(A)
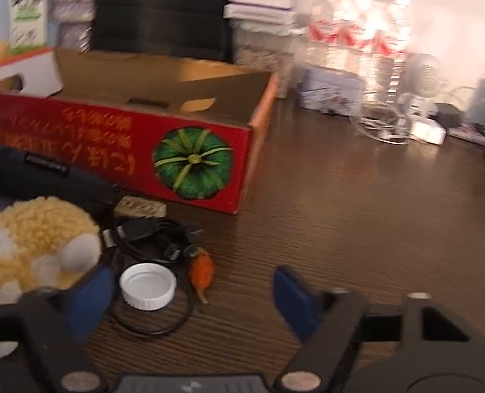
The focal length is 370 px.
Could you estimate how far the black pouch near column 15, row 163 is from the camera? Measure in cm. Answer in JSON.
{"answer_cm": 20.0}

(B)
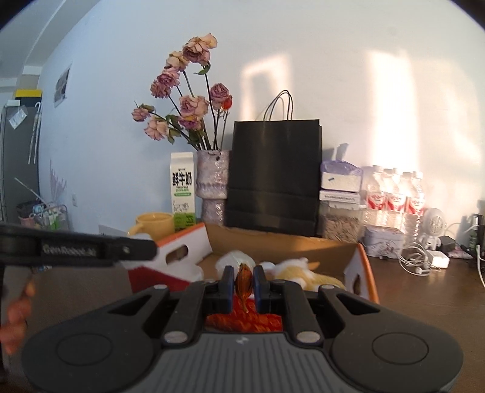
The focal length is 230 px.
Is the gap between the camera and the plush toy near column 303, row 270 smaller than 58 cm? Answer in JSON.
{"answer": true}

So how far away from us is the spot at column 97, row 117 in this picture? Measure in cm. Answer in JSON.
{"answer_cm": 105.7}

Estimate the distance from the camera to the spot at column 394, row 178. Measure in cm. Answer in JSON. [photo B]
{"answer_cm": 52.9}

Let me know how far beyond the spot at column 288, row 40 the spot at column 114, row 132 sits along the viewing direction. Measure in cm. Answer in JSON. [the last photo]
{"answer_cm": 42.9}

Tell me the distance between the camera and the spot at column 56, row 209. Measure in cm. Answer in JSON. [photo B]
{"answer_cm": 129.5}

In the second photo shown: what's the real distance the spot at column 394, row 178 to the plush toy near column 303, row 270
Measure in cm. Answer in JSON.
{"answer_cm": 45.5}

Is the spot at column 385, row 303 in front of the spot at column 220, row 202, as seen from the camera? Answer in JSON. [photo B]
{"answer": true}

